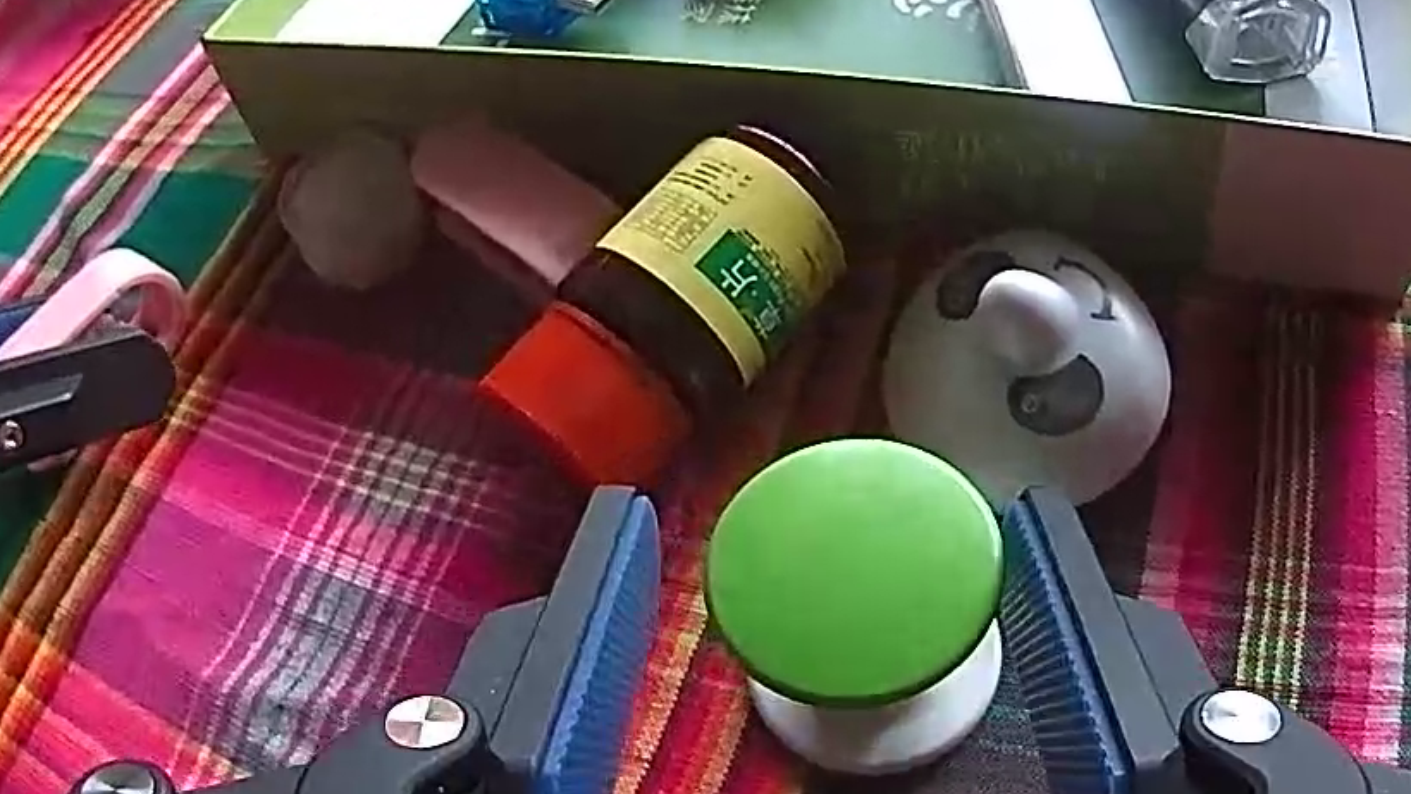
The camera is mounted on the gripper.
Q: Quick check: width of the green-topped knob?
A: Looks like 0.031 m.
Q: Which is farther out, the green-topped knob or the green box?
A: That would be the green box.
